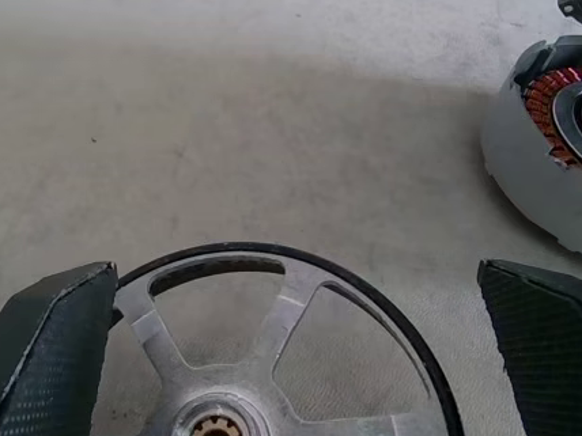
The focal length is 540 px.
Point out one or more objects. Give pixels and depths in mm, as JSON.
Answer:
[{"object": "flat spoked rotor", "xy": [265, 433], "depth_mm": 87}]

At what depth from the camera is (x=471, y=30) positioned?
0.765 feet

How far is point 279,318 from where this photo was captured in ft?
0.34

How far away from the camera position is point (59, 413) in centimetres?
6.9

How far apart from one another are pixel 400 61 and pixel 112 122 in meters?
0.11

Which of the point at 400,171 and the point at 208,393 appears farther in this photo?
the point at 400,171

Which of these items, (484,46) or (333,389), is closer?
(333,389)

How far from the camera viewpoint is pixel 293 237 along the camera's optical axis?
15.3 cm

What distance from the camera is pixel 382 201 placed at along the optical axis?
169 mm

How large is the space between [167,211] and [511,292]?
95 millimetres

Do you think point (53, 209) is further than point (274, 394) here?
Yes

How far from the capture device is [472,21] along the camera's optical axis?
0.24 m

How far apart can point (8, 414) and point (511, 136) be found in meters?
0.15

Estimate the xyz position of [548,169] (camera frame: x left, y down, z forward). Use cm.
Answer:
(-6.8, -1.3, 14.9)

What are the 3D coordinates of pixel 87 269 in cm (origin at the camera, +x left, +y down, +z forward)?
(3.5, 0.9, 8.9)

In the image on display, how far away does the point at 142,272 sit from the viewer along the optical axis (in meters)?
0.13

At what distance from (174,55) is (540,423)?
171 mm

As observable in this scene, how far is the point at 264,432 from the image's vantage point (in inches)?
3.43
